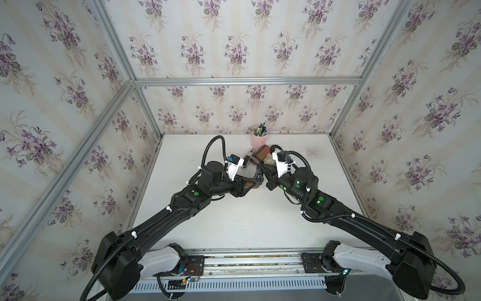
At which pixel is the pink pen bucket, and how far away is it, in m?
(257, 142), 1.087 m
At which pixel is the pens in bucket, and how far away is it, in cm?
(261, 130), 107.0 cm
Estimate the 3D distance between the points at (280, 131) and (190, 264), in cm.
92.2
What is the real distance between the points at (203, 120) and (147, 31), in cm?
52.4
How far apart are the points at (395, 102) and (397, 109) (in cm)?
3.0
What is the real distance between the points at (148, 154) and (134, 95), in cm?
35.7
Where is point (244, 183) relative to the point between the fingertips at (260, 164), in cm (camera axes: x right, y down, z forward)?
-6.4, 6.2, -6.6
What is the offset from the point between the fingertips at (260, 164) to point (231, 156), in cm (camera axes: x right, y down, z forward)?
-11.1, -3.1, -4.3
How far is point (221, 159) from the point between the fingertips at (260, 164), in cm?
15.9
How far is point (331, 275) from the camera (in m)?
0.725
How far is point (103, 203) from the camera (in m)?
0.763
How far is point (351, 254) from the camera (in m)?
0.584
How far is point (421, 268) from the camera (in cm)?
38.3
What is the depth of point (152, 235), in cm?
44.2
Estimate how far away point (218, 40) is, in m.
0.847
